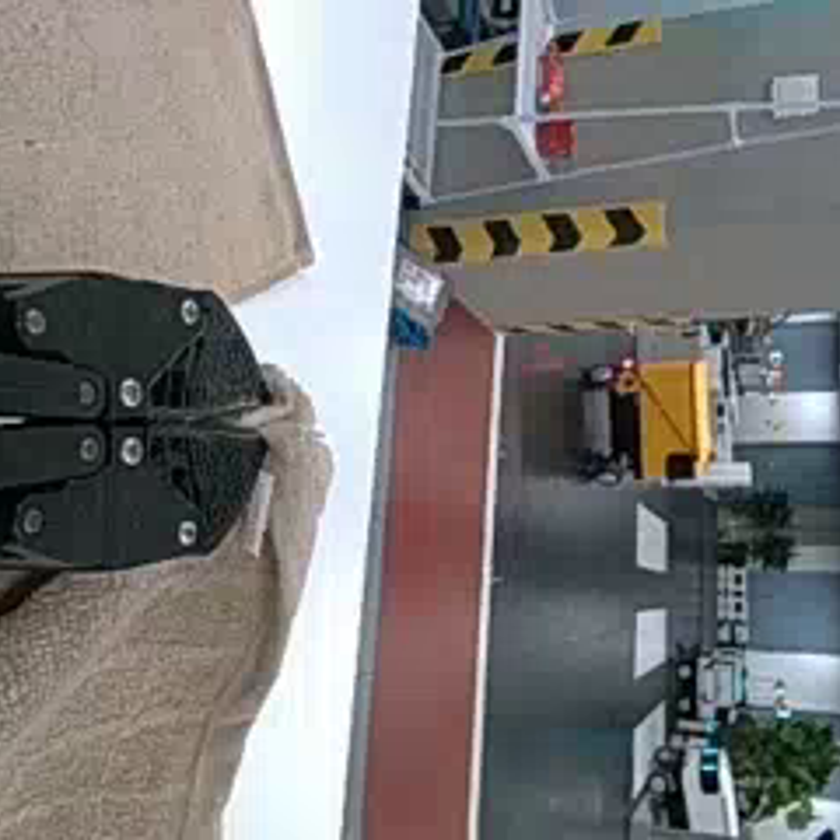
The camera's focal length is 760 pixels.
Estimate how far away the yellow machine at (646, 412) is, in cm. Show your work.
Actual size: about 67.8 cm
Edges: (644, 366), (650, 478)
Apparent size = sqrt((650 - 644)^2 + (478 - 366)^2) = 112 px
Distance = focal length * actual size / apparent size = 760 * 67.8 / 112 = 460.1 cm
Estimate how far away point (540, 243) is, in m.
2.275
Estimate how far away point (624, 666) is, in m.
5.817
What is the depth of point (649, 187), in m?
2.164
